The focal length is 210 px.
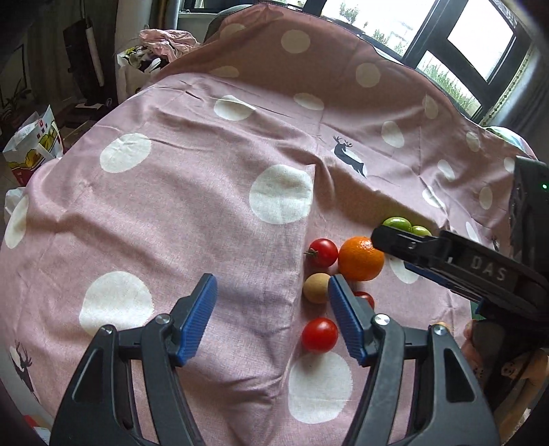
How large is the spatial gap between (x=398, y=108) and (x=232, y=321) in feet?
1.79

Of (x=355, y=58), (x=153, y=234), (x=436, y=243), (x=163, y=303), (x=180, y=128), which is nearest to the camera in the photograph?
(x=436, y=243)

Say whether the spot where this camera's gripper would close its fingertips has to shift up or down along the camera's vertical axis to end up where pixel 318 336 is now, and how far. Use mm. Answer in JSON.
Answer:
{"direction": "down", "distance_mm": 49}

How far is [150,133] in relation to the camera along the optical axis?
0.22m

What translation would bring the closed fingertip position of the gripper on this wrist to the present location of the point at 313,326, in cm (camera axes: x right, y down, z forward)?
(2.9, 4.4, 1.6)

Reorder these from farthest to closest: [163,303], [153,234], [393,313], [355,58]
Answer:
[355,58], [393,313], [153,234], [163,303]

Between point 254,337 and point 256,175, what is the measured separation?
6.12 inches

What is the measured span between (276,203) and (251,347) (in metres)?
0.13

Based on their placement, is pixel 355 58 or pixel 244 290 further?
pixel 355 58

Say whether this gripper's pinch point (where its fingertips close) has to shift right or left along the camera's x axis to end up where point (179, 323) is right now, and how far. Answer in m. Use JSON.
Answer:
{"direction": "left", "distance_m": 0.040}

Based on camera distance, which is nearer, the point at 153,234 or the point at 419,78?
the point at 153,234

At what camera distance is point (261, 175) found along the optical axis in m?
0.21

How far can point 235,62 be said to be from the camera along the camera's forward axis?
380 millimetres

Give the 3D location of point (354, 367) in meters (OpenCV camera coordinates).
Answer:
(0.073, 0.131, 0.150)

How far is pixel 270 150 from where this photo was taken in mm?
238

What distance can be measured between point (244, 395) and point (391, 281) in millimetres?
199

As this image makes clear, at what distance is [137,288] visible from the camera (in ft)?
0.45

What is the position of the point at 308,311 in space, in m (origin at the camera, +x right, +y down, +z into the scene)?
(0.028, 0.075, 0.170)

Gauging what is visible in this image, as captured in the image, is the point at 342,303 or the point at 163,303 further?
the point at 163,303

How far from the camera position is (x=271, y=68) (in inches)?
15.09

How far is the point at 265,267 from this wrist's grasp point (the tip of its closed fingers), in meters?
0.03

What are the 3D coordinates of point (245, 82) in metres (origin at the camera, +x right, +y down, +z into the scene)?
(-0.063, -0.302, 0.369)

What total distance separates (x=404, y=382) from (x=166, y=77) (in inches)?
24.95

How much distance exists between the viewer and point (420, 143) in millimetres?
393

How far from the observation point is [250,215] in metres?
0.19

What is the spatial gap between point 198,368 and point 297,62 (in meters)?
0.55

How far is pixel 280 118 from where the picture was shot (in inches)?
12.51
